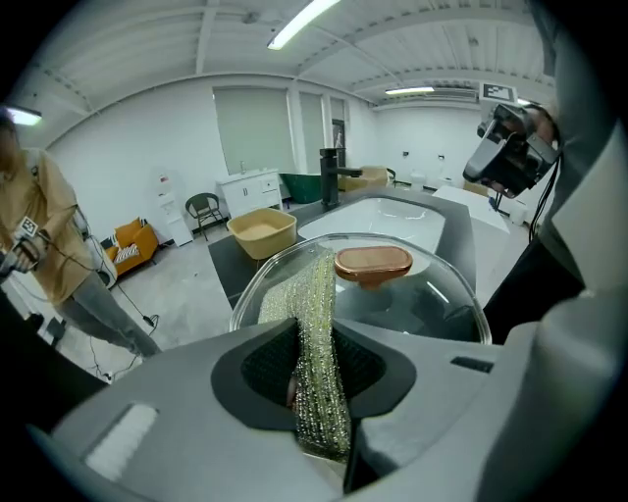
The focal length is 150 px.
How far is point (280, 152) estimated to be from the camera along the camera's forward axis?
2.876 metres

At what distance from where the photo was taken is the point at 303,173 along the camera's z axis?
11.061 ft

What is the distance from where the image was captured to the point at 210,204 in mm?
2259

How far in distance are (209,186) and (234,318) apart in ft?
9.642

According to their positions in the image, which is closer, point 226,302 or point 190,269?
point 226,302

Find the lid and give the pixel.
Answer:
(436,304)

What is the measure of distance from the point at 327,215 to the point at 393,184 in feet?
13.180

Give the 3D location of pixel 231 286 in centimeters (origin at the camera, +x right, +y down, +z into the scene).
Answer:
(-12.4, 5.9, 20.9)

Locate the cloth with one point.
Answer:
(315,293)

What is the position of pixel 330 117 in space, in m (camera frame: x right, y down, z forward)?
(0.501, -3.465, 3.109)

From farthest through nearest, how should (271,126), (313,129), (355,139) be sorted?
1. (355,139)
2. (313,129)
3. (271,126)

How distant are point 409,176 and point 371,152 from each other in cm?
149.0

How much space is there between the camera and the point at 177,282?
4.284 ft

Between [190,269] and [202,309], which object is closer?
[202,309]

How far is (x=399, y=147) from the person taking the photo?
12.074 feet

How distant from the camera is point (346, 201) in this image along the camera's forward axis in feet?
1.711

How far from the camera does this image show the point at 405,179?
3.972m

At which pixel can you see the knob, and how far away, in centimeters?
(373, 262), 11.9 centimeters

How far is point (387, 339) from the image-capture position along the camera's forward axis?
6.0cm

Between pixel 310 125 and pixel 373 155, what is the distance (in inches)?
98.56
